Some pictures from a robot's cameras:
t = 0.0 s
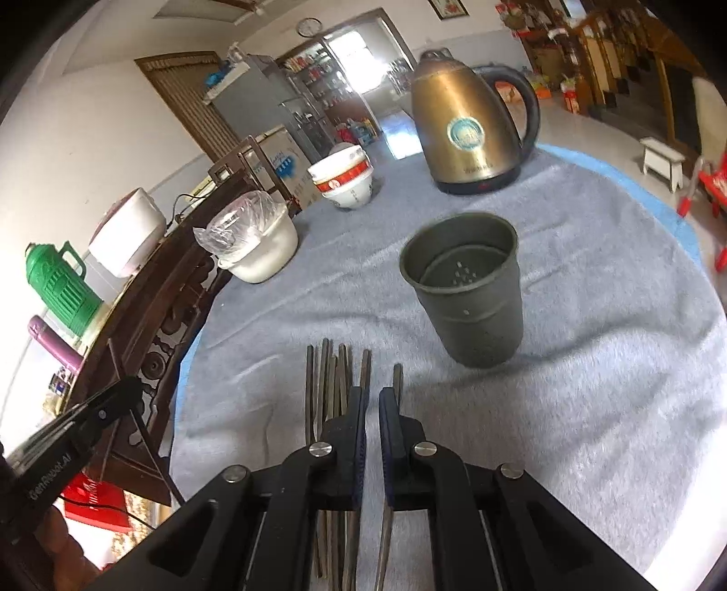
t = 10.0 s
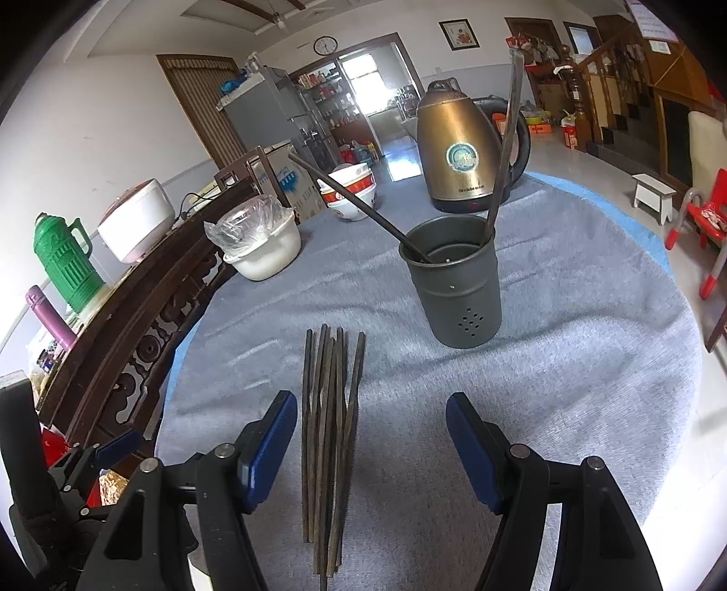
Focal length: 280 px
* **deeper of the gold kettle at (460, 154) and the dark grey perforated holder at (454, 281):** gold kettle
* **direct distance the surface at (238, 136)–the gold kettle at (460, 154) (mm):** 3020
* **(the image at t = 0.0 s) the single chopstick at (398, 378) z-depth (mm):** 250
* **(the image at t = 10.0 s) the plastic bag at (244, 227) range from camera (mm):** 480
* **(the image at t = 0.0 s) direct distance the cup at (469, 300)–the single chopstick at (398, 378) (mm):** 119
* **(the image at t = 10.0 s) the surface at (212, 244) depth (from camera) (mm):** 683
